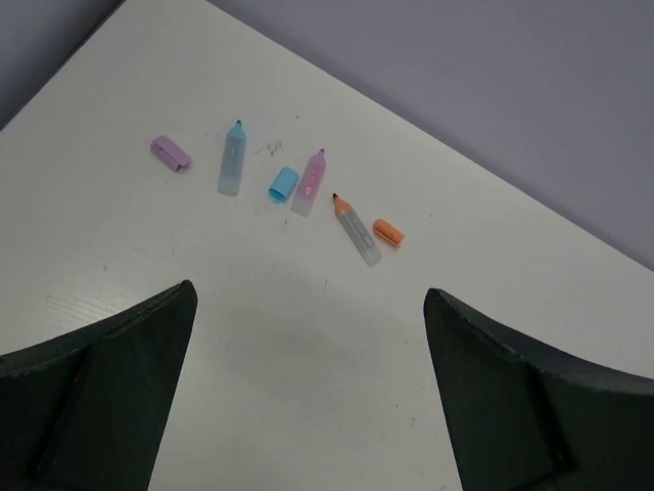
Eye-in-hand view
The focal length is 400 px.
Q1. Suppose a hand presses on the camera-view left side of the orange cap located at (384, 230) and shoves it sideways; will the orange cap located at (384, 230) go away from the gripper or toward the gripper?
A1. away from the gripper

Q2. If you listed the objects in the order a Hebrew reader scans a line, which comes last, the lilac pen cap located at (167, 150) or the pink pen located at (308, 189)?
A2. the lilac pen cap

Q3. Dragging a cursor across the photo from the right edge to the left edge, which would it pass first, the blue cap located at (282, 186) or the orange cap located at (384, 230)?
A3. the orange cap

Q4. If you extend the line from the blue cap located at (282, 186) through the lilac pen cap located at (167, 150) beyond the lilac pen cap located at (167, 150), does it keep heading right or left horizontally?
A4. left

